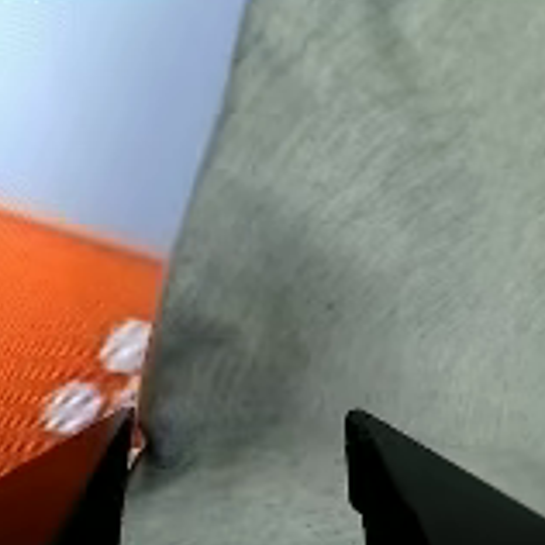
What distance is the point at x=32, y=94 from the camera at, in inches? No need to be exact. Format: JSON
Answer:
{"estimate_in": 5}
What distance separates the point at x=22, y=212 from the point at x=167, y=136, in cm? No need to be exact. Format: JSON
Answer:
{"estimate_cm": 3}
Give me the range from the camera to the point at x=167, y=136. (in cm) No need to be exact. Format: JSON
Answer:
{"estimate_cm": 15}
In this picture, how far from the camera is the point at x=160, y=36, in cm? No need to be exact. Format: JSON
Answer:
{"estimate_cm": 15}
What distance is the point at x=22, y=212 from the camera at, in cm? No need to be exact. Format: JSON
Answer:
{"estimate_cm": 15}
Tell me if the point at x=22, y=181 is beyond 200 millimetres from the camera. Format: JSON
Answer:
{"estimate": false}
